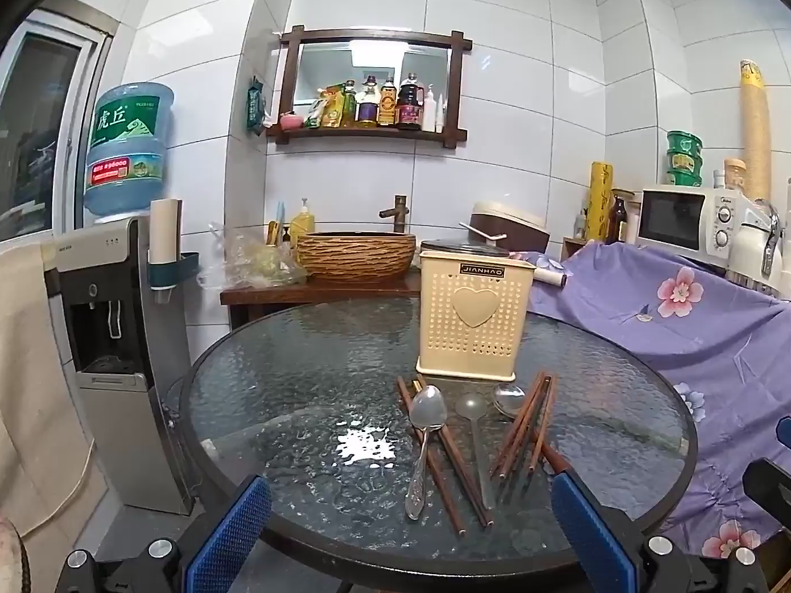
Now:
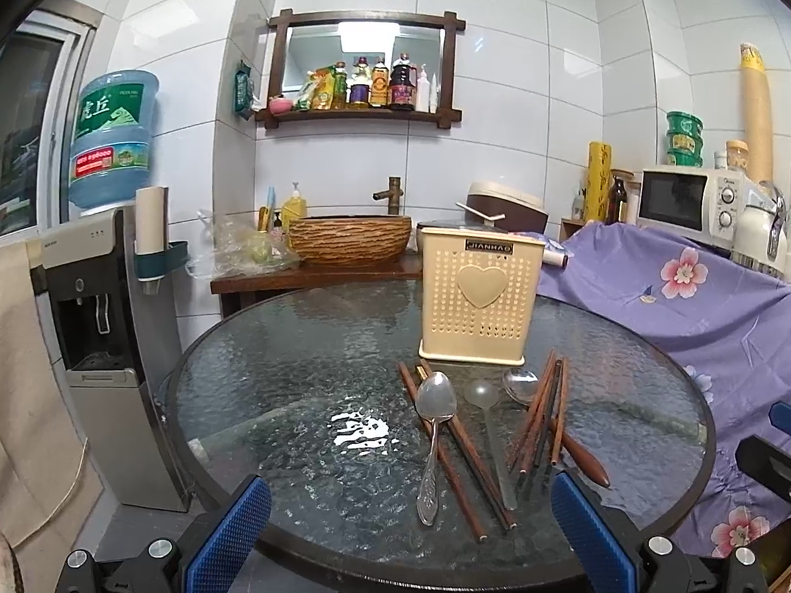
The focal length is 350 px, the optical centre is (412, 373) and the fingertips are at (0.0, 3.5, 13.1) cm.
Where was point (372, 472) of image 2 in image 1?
[367, 473]
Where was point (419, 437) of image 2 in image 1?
[411, 444]
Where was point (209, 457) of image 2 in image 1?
[220, 456]
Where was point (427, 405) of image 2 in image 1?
[419, 415]
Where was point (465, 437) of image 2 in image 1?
[453, 445]
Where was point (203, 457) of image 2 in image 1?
[215, 456]
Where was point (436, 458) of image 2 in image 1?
[425, 462]
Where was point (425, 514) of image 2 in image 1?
[412, 510]
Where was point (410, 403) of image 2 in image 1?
[405, 414]
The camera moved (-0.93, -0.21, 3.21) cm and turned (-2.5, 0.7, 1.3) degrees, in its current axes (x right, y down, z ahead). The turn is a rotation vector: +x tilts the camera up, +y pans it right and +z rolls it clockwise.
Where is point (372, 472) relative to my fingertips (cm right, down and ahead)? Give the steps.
Same point in image 1: (367, 473)
Lens distortion: small
Corrected for the turn = (367, 473) rotated by (2.5, -0.7, -1.3) degrees = (365, 458)
Shift in y = 458 - 472 = -14 px
Pixels from centre = 458 - 373 = 85 px
Depth = (focal length * move down - pixels from centre * move ahead) / shift = (350 * (-0.21) - 85 * 3.21) / (-14) = (-73.5 - 272.85) / (-14) = -346.35 / (-14) = 24.7 cm
Right of the camera ~ -2.9 cm
Down from the camera ~ 7.2 cm
Offset = (right, down, depth) - fingertips = (-2.9, 7.2, 24.7) - (0.0, 3.5, 13.1) = (-2.9, 3.7, 11.6) cm
If I closed now, would that point be between the fingertips? no
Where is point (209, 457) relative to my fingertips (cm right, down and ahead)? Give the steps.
Same point in image 1: (220, 456)
Lens distortion: noticeable, but triangulation still works here
Corrected for the turn = (220, 456) rotated by (2.5, -0.7, -1.3) degrees = (218, 445)
Shift in y = 445 - 457 = -12 px
Pixels from centre = 445 - 373 = 72 px
Depth = (focal length * move down - pixels from centre * move ahead) / shift = (350 * (-0.21) - 72 * 3.21) / (-12) = (-73.5 - 231.12) / (-12) = -304.62 / (-12) = 25.4 cm
Right of the camera ~ -17.2 cm
Down from the camera ~ 7.0 cm
Offset = (right, down, depth) - fingertips = (-17.2, 7.0, 25.4) - (0.0, 3.5, 13.1) = (-17.2, 3.5, 12.3) cm
If I closed now, would that point be between the fingertips? no
